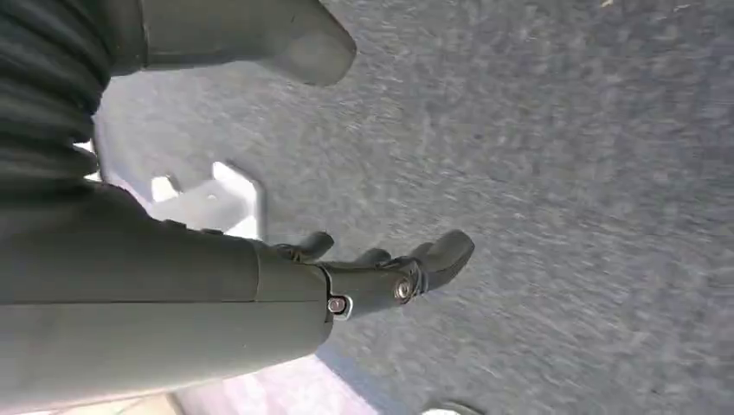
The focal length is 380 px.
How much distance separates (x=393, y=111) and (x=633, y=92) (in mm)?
421

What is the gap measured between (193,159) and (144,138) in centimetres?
56.4

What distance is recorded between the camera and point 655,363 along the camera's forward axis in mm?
588

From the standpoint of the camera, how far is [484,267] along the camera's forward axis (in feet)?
2.437

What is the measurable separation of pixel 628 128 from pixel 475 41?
27.5 cm

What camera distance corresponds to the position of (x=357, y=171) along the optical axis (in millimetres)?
916

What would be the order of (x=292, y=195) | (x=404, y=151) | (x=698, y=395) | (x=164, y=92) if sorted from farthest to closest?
(x=164, y=92) > (x=292, y=195) > (x=404, y=151) > (x=698, y=395)

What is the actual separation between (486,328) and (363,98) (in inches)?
22.21

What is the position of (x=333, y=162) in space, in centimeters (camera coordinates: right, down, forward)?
(-8.7, -12.1, 96.1)

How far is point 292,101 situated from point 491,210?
23.65 inches

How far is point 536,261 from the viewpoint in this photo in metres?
0.667

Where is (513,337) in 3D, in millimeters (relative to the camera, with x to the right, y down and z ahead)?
(293, 257, 749)

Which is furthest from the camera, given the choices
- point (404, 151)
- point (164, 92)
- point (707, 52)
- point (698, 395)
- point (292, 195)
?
point (164, 92)

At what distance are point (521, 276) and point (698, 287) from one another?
0.249 meters

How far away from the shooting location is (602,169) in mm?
555

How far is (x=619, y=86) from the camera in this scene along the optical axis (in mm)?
513

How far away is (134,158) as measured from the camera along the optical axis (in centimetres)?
209.0

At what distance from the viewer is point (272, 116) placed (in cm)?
108.4

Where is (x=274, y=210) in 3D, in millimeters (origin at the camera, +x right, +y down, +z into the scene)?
(-304, 2, 1226)

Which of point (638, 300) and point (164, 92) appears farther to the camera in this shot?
point (164, 92)

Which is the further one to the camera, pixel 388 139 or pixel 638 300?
pixel 388 139

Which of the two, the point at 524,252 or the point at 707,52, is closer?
the point at 707,52

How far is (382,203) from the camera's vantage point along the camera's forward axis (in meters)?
0.890
